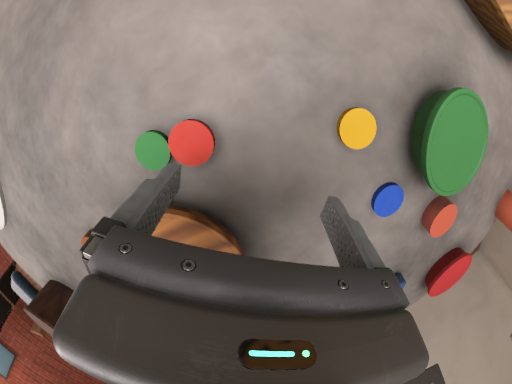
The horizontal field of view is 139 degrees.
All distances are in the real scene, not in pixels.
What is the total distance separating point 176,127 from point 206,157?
0.040 meters

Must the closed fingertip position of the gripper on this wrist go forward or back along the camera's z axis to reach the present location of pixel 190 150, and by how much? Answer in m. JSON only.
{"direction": "forward", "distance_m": 0.032}

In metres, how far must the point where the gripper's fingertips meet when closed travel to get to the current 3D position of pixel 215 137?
0.071

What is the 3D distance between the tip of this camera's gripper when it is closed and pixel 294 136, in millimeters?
71

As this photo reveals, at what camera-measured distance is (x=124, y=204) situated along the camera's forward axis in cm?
8.9

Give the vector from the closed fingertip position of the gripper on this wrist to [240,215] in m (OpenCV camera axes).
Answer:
(-0.016, 0.026, 0.077)

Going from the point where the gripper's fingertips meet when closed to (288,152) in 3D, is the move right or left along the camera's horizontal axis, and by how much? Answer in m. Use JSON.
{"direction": "right", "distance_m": 0.031}

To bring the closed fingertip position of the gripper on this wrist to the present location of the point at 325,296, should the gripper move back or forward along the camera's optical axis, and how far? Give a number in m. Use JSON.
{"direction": "back", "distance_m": 0.096}

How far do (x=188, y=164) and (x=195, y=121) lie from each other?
0.138 ft

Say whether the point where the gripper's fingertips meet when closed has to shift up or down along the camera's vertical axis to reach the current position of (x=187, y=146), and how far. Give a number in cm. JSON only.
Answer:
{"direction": "up", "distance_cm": 4.2}

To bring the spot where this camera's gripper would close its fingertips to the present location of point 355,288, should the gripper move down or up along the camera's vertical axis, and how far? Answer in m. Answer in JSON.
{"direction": "down", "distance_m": 0.033}

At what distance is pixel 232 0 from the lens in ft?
0.411

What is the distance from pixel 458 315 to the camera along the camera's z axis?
1177 millimetres

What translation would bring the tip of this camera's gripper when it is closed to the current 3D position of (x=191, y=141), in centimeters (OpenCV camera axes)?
(-5.8, -4.6, 2.8)

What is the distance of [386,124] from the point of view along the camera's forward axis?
0.178 m

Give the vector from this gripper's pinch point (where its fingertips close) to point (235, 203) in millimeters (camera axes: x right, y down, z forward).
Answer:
(-21, 12, 69)

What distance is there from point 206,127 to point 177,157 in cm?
4.1

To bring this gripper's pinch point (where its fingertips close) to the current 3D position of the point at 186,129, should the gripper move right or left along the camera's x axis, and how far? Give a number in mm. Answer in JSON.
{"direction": "left", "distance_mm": 61}

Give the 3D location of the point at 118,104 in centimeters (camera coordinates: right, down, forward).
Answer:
(-13.7, -8.7, 16.6)

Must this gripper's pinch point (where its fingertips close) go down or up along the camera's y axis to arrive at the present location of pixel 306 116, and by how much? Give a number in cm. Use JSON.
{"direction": "up", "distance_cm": 6.8}
